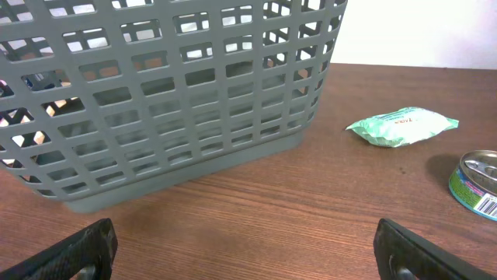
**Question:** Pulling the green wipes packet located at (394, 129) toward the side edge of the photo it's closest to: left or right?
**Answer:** right

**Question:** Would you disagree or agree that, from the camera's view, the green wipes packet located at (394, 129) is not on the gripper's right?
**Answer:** disagree

